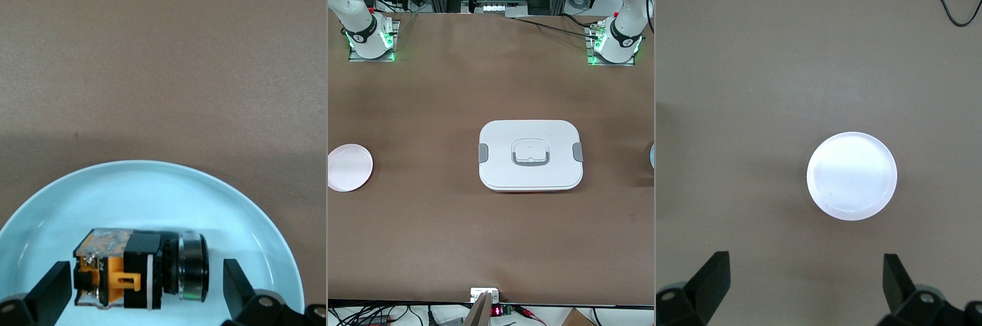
the pale pink plate located at [852, 175] L/R of the gripper = Right
end effector approach offset of the pale pink plate located at [852, 175] = 38.2 cm
